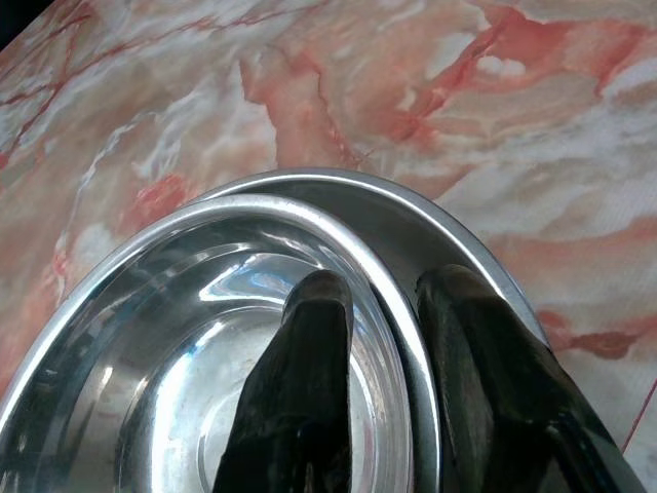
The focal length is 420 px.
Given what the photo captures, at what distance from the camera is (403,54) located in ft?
0.676

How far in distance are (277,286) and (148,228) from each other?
0.160ft

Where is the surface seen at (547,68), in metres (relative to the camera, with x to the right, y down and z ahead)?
(0.091, -0.072, 0.170)

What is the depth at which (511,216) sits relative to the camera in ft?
0.479

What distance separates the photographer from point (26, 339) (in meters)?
0.211

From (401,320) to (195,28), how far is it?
31.9 centimetres

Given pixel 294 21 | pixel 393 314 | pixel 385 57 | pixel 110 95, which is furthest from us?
pixel 110 95

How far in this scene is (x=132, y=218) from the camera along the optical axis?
231mm

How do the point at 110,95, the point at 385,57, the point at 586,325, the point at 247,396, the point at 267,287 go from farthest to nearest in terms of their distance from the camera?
the point at 110,95 → the point at 385,57 → the point at 267,287 → the point at 586,325 → the point at 247,396

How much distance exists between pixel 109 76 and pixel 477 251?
1.154 feet

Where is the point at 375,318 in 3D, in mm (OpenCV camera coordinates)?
(11, 18, 97)

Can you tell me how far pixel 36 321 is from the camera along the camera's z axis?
218 millimetres

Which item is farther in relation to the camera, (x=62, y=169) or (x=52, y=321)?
(x=62, y=169)

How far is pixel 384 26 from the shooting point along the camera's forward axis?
222 mm

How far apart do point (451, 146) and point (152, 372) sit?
14.9cm

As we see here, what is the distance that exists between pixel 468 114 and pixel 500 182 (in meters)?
0.039

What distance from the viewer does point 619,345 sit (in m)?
0.115

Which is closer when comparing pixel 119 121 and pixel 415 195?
pixel 415 195

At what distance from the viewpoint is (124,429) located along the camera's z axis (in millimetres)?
146

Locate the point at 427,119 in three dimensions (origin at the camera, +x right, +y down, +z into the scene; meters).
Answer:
(0.044, -0.054, 0.184)

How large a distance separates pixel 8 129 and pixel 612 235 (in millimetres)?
471

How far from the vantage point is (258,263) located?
14.7cm
